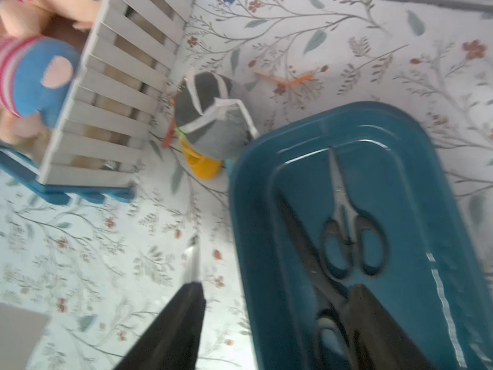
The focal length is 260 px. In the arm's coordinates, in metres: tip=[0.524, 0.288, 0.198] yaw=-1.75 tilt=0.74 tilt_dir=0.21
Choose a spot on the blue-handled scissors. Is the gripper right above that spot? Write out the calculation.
Blue-handled scissors: pixel (348, 234)
Going straight down, the gripper lands at: (332, 244)
Gap right in the image ~ 0.015 m
Gap up in the image ~ 0.010 m
Image right, in the arm's axes = (cos(yaw), sin(yaw)) = (cos(-1.75), sin(-1.75)) = (-0.178, -0.984)
Image up, in the arm's axes = (-sin(yaw), cos(yaw)) = (0.984, -0.178)
Move = gap right * image right + gap up * image up = 0.015 * (-0.178, -0.984) + 0.010 * (0.984, -0.178) = (0.007, -0.017) m
Goal = tip + move = (0.524, 0.288) + (0.007, -0.017) = (0.531, 0.271) m
Length of the move = sqrt(0.007**2 + (-0.017)**2) = 0.018 m
Lined up (within 0.02 m)? 0.018 < 0.02, so yes
